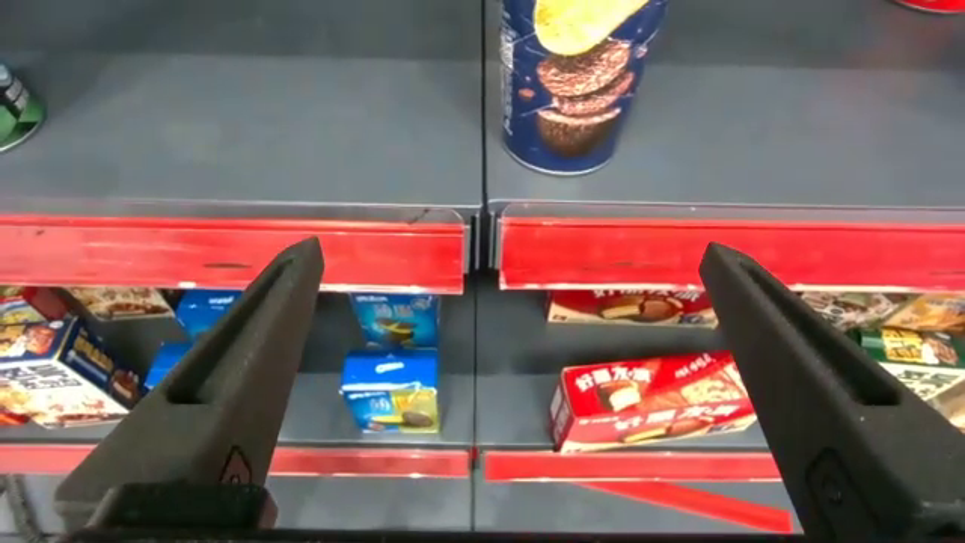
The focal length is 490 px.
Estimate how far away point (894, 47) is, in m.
0.354
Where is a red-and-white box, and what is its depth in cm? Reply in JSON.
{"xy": [628, 401], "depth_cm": 51.0}
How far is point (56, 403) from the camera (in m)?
0.536
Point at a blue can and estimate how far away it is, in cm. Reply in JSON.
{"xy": [575, 42], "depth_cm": 23.4}
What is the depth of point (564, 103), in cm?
25.7
